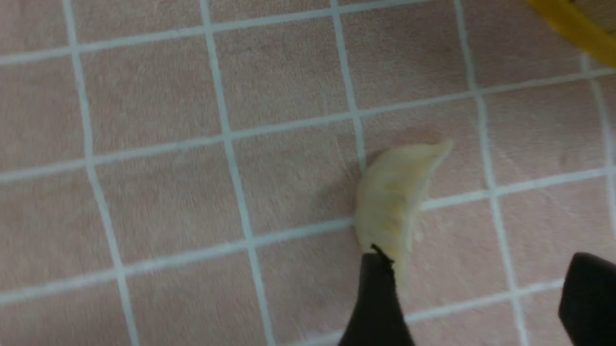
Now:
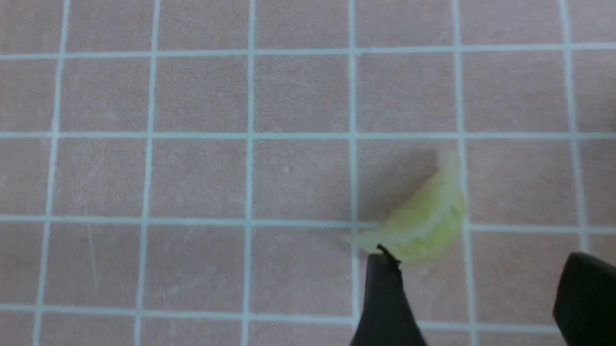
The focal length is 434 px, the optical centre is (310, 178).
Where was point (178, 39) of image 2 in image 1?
out of view
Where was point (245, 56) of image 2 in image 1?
out of view
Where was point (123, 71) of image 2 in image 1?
out of view
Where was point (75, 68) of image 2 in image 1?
out of view
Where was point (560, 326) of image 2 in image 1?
on the gripper
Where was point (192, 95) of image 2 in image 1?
out of view
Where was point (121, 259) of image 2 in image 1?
out of view
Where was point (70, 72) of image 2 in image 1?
out of view
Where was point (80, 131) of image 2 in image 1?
out of view
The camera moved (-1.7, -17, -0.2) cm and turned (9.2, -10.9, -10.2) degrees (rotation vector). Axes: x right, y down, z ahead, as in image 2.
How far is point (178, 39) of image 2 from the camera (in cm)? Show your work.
Match in image 1: out of view, so can't triangulate
Depth by eye ~ 21.1 cm
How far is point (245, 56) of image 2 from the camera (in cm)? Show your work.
Match in image 1: out of view, so can't triangulate
Depth by eye ~ 20.6 cm
